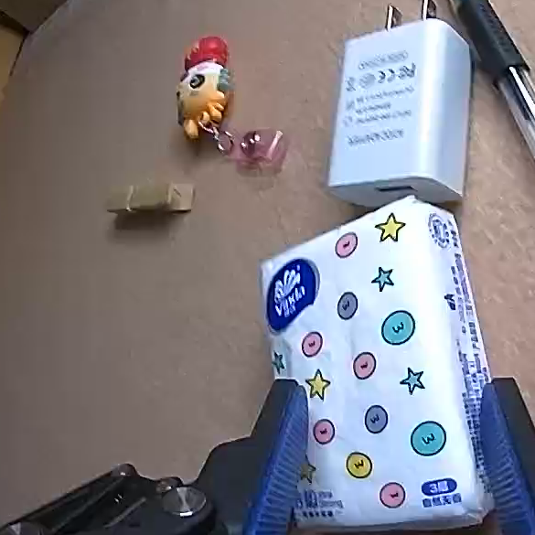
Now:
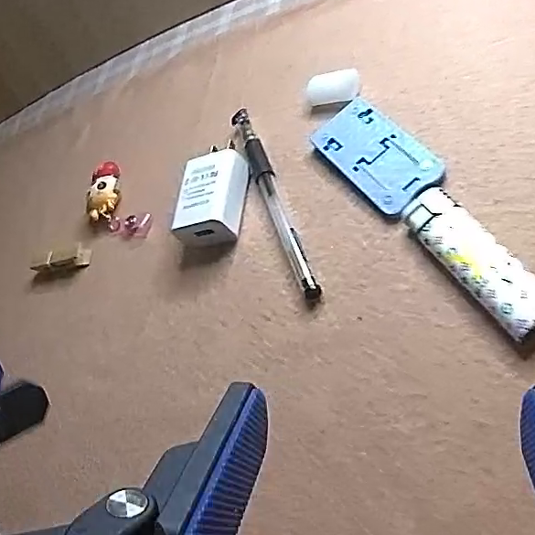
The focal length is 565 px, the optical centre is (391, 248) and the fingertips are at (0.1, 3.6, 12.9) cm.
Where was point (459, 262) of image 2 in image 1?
out of view
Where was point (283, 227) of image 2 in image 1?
out of view
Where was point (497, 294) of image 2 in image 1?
out of view
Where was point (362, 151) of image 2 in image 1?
out of view
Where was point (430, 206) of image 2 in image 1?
out of view
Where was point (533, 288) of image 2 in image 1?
out of view
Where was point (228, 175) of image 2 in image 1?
[435, 73]
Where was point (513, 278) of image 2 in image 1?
out of view
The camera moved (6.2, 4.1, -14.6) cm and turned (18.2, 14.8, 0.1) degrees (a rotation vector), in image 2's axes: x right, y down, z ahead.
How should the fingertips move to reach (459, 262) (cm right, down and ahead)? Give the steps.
Match in image 1: out of view, so can't triangulate
Depth ≈ 23.1 cm
Right of the camera = (x - centre x) * depth / focal length = (459 - 391) * 23.1 / 565 = 2.8 cm
Down from the camera = (y - centre y) * depth / focal length = (262 - 248) * 23.1 / 565 = 0.6 cm
From the fingertips = (right, down, depth) - fingertips = (2.8, 0.6, 23.1) - (0.1, 3.6, 12.9) = (2.7, -3.0, 10.2) cm
Between the fingers? no
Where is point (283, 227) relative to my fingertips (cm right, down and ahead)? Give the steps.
Match in image 1: out of view, so can't triangulate
Depth ≈ 27.9 cm
Right of the camera = (x - centre x) * depth / focal length = (283 - 391) * 27.9 / 565 = -5.3 cm
Down from the camera = (y - centre y) * depth / focal length = (227 - 248) * 27.9 / 565 = -1.0 cm
From the fingertips = (right, down, depth) - fingertips = (-5.3, -1.0, 27.9) - (0.1, 3.6, 12.9) = (-5.4, -4.6, 15.0) cm
Between the fingers? no
